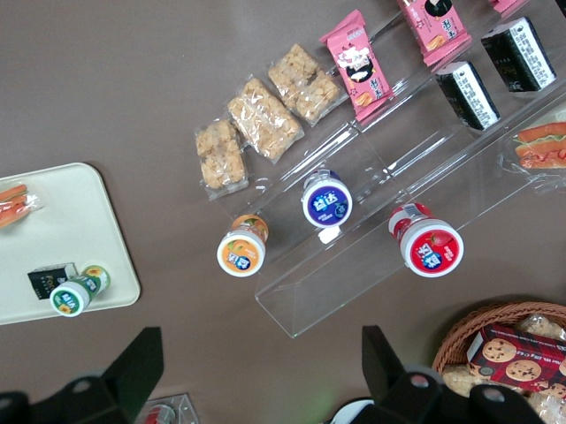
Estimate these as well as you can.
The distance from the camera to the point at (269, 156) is 49 cm.
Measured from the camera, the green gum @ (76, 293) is 53 cm away.
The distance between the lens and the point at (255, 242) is 39 cm.
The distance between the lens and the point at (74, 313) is 54 cm.
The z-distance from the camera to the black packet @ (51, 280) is 59 cm.
